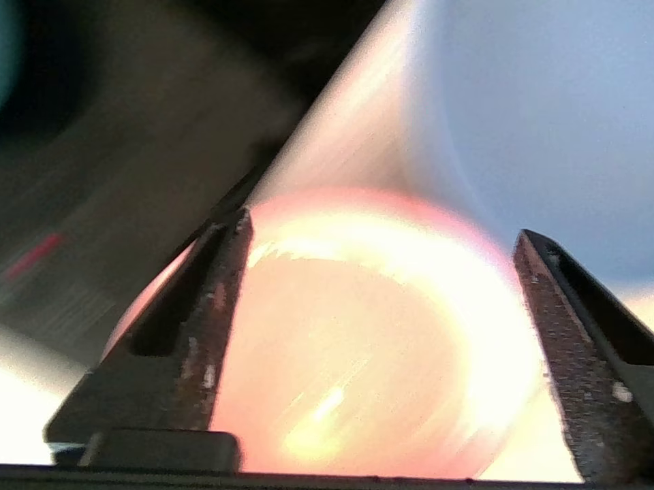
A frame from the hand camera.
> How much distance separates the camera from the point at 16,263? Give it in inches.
~8.5 inches
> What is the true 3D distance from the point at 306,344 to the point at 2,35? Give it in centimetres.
~19.6 centimetres
